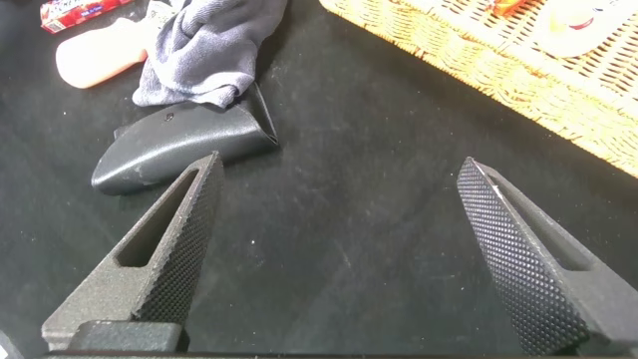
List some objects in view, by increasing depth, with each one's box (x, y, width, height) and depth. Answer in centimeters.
1. yellow wicker basket: [320, 0, 318, 177], 20.4 cm
2. gray cloth: [133, 0, 153, 108], 28.4 cm
3. orange object: [56, 18, 93, 71], 34.1 cm

